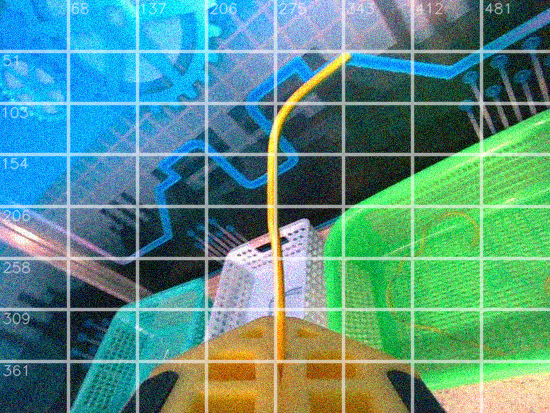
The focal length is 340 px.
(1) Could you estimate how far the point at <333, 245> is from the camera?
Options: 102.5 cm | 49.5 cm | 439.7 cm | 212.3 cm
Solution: 49.5 cm
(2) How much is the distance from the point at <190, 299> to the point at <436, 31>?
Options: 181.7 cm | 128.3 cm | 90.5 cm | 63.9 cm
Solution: 63.9 cm
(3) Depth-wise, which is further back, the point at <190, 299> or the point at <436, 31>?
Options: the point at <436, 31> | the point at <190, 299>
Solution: the point at <190, 299>
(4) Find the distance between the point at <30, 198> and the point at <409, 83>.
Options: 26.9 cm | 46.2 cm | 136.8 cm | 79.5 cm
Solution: 79.5 cm
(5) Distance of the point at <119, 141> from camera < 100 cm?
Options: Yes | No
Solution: Yes
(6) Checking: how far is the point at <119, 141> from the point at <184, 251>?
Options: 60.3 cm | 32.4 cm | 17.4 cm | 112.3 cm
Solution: 32.4 cm
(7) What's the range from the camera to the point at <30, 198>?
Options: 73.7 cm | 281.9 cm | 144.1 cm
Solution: 73.7 cm
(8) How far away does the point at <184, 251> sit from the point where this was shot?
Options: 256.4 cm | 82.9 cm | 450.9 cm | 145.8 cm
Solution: 82.9 cm
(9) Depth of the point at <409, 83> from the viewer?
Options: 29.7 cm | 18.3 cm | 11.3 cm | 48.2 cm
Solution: 48.2 cm
